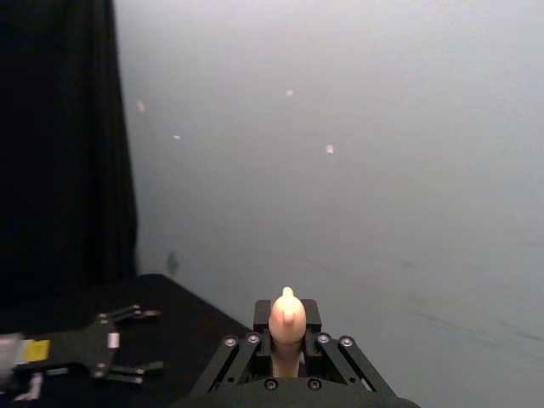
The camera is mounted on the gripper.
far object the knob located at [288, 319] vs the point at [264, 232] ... the point at [264, 232]
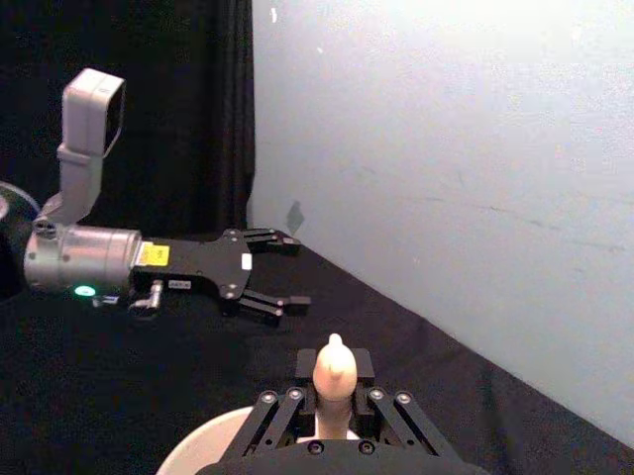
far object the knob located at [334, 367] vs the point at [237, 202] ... the point at [237, 202]
